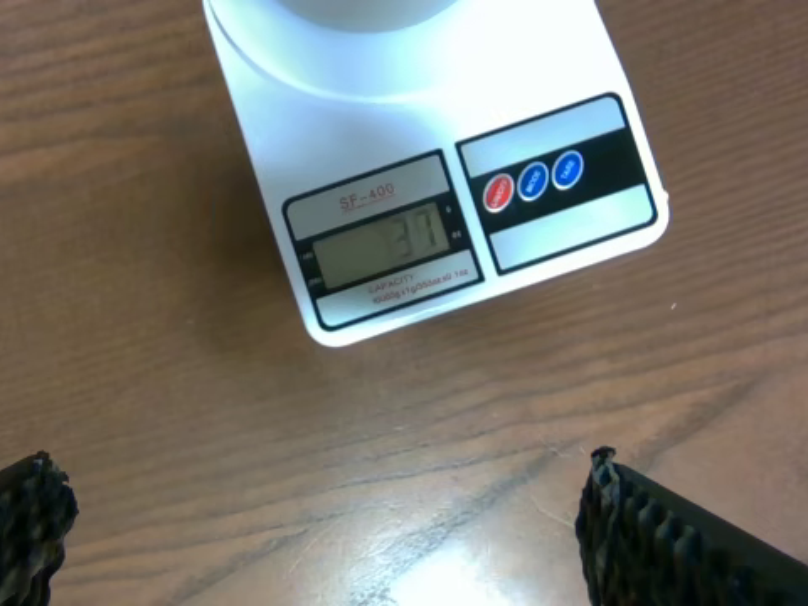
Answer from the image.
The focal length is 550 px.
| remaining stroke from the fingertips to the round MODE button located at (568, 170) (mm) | 146 |
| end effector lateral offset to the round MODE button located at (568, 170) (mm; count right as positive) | 96 |
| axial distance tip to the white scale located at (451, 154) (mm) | 150 |
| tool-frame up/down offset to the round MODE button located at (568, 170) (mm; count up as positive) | 25 |
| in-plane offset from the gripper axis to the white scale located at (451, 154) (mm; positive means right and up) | (50, 30) |
